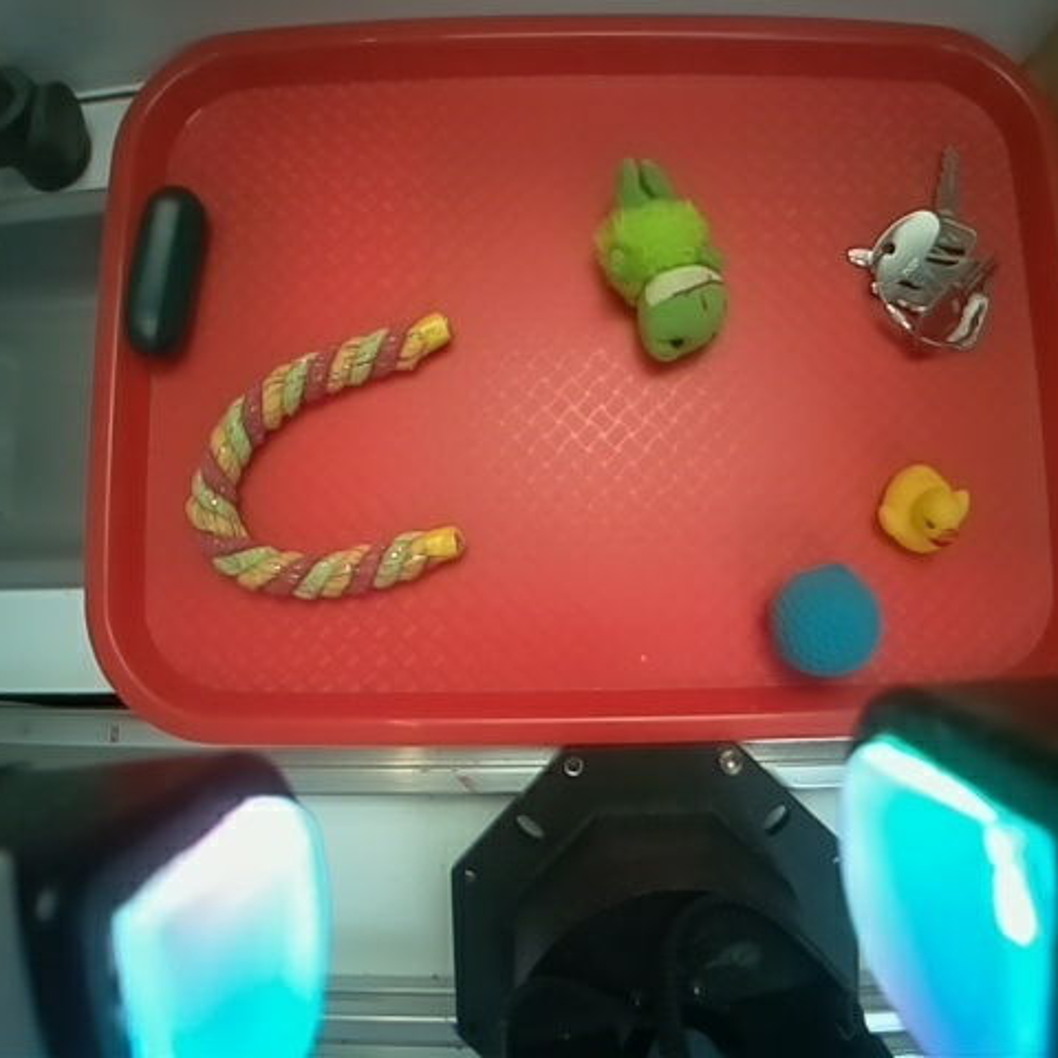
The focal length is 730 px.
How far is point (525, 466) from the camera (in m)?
0.296
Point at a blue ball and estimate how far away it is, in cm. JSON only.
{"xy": [827, 622], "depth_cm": 27.0}
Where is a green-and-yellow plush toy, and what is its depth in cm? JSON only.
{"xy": [664, 263], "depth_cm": 27.3}
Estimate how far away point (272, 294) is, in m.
0.302
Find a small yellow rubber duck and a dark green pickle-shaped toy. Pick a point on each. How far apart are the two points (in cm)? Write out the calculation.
Small yellow rubber duck: at (924, 510), depth ≈ 28.0 cm
Dark green pickle-shaped toy: at (168, 267), depth ≈ 28.3 cm
Difference across the image ≈ 31.6 cm
Depth difference = 28.3 - 28.0 = 0.3 cm
Total distance = √(difference across the image² + depth difference²) = √(31.6² + 0.3²) = 31.6 cm
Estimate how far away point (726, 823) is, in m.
0.268
